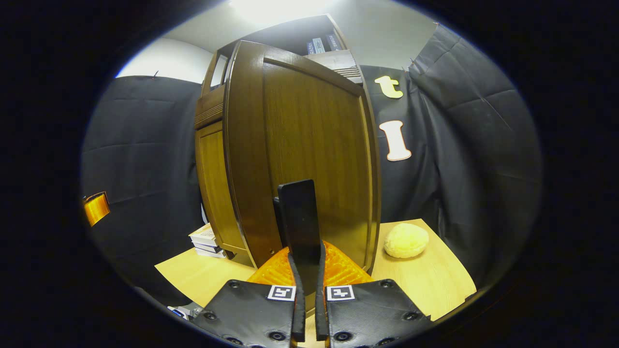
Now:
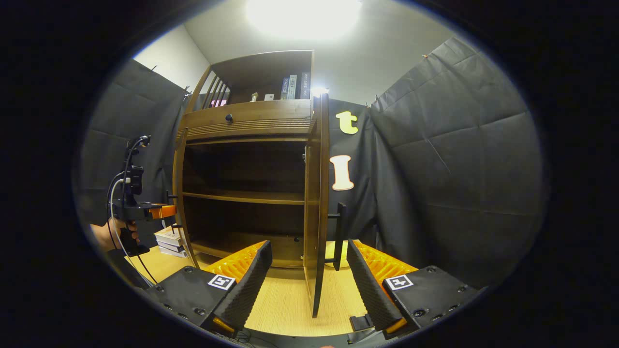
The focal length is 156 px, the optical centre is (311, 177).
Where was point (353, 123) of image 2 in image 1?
[395, 86]
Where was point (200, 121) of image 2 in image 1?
[217, 99]
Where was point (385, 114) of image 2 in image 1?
[428, 75]
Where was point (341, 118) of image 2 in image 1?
[381, 83]
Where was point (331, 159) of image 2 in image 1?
[381, 126]
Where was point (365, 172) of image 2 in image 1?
[420, 139]
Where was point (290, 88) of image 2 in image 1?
[318, 49]
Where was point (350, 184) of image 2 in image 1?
[407, 153]
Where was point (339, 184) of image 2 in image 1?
[394, 153]
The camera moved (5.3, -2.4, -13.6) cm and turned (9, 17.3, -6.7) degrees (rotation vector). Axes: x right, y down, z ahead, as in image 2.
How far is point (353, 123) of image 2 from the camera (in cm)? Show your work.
Match in image 1: (395, 86)
Lens distortion: too large to triangulate
Depth by eye ≈ 130.9 cm
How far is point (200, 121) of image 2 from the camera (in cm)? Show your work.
Match in image 1: (217, 99)
Lens distortion: too large to triangulate
Depth by eye ≈ 44.6 cm
